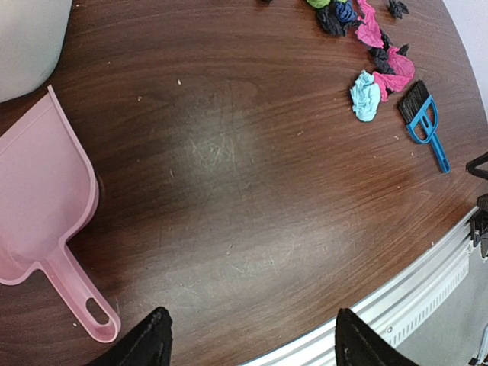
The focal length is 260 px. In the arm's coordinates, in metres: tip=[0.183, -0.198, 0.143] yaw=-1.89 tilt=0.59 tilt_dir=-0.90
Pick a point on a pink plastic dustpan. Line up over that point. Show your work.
Pink plastic dustpan: at (48, 182)
Going straight down, the gripper lands at: (200, 258)
Gap right in the picture ≈ -0.140 m
Gap up in the picture ≈ 0.063 m
Picture right, in the arm's axes = (cos(yaw), sin(yaw)) = (cos(-1.89), sin(-1.89)) = (-0.314, -0.949)
Picture up, in the arm's axes = (-sin(yaw), cos(yaw)) = (0.949, -0.314)
Move = gap right * picture right + gap up * picture up = -0.140 * (-0.314, -0.949) + 0.063 * (0.949, -0.314) = (0.104, 0.113) m
Goal = tip + move = (0.183, -0.198) + (0.104, 0.113) = (0.287, -0.085) m
Distance to move = sqrt(0.104^2 + 0.113^2) = 0.154 m
Lined up before the move (within 0.02 m)? 0.154 >= 0.02, so no
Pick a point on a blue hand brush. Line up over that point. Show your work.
Blue hand brush: at (414, 107)
Going straight down, the gripper lands at: (200, 258)
Gap right in the picture ≈ 0.304 m
Gap up in the picture ≈ 0.194 m
Picture right, in the arm's axes = (cos(yaw), sin(yaw)) = (cos(-1.89), sin(-1.89)) = (-0.314, -0.949)
Picture up, in the arm's axes = (-sin(yaw), cos(yaw)) = (0.949, -0.314)
Move = gap right * picture right + gap up * picture up = 0.304 * (-0.314, -0.949) + 0.194 * (0.949, -0.314) = (0.089, -0.349) m
Goal = tip + move = (0.183, -0.198) + (0.089, -0.349) = (0.272, -0.547) m
Distance to move = sqrt(0.089^2 + (-0.349)^2) = 0.360 m
Lined up before the move (within 0.02 m)? 0.360 >= 0.02, so no
